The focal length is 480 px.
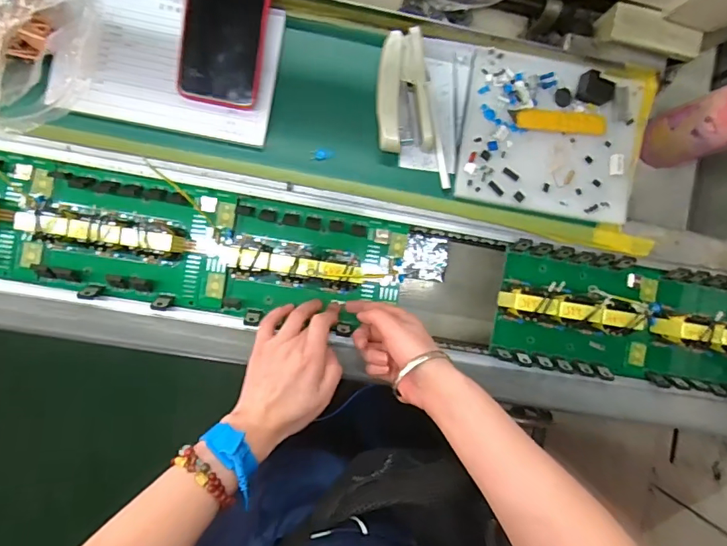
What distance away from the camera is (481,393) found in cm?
39.3

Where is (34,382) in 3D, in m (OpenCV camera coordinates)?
(-0.825, 0.274, 1.201)

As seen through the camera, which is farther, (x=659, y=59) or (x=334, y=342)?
(x=659, y=59)

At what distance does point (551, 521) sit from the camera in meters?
0.339

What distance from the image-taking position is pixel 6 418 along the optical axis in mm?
1212

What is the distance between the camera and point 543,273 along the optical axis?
534 millimetres

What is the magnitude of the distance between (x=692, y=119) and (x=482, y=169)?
0.260 m

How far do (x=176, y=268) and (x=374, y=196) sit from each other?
0.218 meters

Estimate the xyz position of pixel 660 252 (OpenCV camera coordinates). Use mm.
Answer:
(330, -22, 533)

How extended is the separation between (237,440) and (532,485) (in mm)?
225

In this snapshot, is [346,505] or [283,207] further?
[283,207]

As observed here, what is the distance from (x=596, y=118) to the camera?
510mm

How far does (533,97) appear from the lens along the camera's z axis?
0.501 m

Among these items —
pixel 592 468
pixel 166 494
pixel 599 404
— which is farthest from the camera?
pixel 592 468

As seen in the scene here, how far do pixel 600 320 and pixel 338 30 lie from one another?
1.314 feet

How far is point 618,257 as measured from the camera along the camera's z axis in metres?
0.519

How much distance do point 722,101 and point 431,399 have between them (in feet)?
1.443

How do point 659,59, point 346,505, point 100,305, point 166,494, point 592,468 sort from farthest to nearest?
point 592,468 → point 659,59 → point 100,305 → point 346,505 → point 166,494

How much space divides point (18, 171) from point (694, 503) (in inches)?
36.91

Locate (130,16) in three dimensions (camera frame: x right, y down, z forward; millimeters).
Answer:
(-225, -248, 464)

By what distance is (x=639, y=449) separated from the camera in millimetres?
799

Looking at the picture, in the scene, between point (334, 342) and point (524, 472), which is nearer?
point (524, 472)

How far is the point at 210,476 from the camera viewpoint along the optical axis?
1.210 ft
